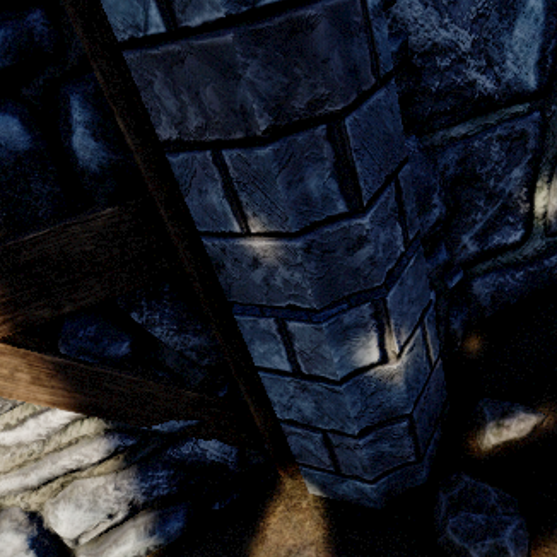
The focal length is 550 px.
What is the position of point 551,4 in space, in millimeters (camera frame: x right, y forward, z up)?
(964, 1903, 957)

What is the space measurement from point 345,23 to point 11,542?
6.96ft

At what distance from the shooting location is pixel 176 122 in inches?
55.5

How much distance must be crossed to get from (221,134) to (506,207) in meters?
1.39

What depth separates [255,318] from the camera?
1.69 meters

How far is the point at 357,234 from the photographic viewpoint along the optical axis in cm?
146

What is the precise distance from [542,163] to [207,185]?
4.76ft

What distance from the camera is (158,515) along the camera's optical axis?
2281 millimetres

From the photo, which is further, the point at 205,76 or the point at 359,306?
the point at 359,306

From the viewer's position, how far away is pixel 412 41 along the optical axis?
1866 millimetres

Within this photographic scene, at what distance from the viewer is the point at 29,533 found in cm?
214

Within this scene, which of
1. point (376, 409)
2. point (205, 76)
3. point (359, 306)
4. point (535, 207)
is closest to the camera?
point (205, 76)

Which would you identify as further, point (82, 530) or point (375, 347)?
point (82, 530)

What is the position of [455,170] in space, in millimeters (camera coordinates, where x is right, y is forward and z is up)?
(695, 2095, 415)

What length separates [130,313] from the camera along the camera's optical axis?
194 centimetres

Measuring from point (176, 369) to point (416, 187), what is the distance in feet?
3.64

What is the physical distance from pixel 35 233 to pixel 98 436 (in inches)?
32.3

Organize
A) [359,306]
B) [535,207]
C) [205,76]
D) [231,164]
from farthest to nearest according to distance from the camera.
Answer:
[535,207], [359,306], [231,164], [205,76]

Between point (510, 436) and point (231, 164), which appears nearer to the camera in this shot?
point (231, 164)

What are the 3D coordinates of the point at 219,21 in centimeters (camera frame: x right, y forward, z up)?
(-11, 119, 52)

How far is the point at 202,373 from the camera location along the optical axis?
6.80 feet

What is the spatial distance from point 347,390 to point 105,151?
101cm

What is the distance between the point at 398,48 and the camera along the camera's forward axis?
6.04 ft
